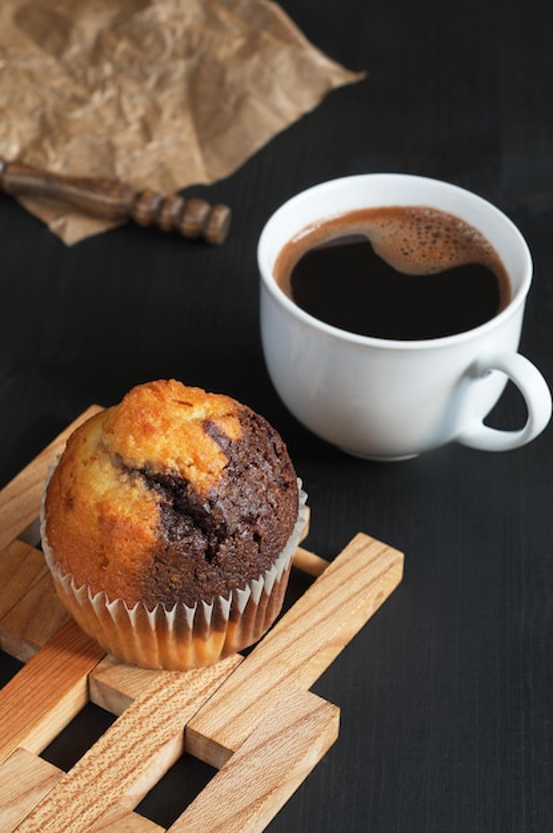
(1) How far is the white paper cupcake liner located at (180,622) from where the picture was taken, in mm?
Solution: 521
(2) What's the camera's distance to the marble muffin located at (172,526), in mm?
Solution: 510
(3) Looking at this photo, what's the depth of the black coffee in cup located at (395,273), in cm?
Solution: 61.0
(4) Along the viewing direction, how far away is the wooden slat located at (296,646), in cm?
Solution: 54.7
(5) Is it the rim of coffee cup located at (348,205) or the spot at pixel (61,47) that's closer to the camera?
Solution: rim of coffee cup located at (348,205)
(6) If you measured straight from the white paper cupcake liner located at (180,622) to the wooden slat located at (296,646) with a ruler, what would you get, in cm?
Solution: 4.2
